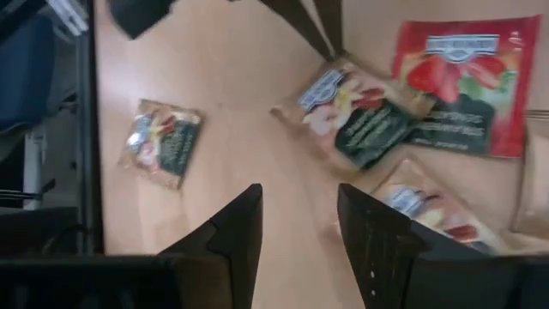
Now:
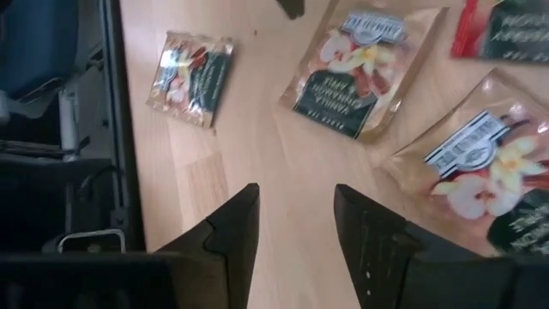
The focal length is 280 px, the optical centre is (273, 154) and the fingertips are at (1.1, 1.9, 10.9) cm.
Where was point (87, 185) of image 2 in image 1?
[49, 246]
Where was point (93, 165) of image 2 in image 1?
[58, 216]
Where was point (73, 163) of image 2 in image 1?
[35, 213]
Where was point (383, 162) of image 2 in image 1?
[328, 228]
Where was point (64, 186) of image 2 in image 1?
[27, 246]
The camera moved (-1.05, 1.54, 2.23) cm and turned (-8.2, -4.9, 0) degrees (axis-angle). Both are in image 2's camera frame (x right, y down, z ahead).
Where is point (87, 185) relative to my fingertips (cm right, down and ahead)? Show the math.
Match in image 1: (49, 246)
Lens distortion: small
Corrected for the turn = (49, 246) rotated by (8.2, 4.9, 0) degrees = (92, 199)
Parallax in y = 199 − 185 = 14 px
Pixels from centre = 199 − 154 = 45 px
Depth = (focal length × move down − pixels from centre × move ahead) / parallax = (280 × 1.54 − 45 × 2.23) / 14 = (431.2 − 100.35) / 14 = 330.85 / 14 = 23.6 cm
Right of the camera ≈ -15.9 cm
Down from the camera ≈ 2.7 cm
Offset = (right, down, depth) − fingertips = (-15.9, 2.7, 23.6) − (1.1, 1.9, 10.9) = (-17.0, 0.8, 12.7) cm
If I closed now, would that point be between the fingertips? no
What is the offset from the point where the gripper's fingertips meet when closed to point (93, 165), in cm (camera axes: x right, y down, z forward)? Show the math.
Match in image 1: (58, 216)
Lens distortion: small, but there's too little parallax to triangulate reliably
Depth by eye ≈ 24.7 cm
Right of the camera = (x − centre x) × depth / focal length = (93 − 273) × 24.7 / 280 = -15.9 cm
Down from the camera = (y − centre y) × depth / focal length = (165 − 154) × 24.7 / 280 = 1.0 cm
Offset = (right, down, depth) − fingertips = (-15.9, 1.0, 24.7) − (1.1, 1.9, 10.9) = (-17.0, -0.9, 13.8) cm
If I closed now, would that point be between the fingertips? no
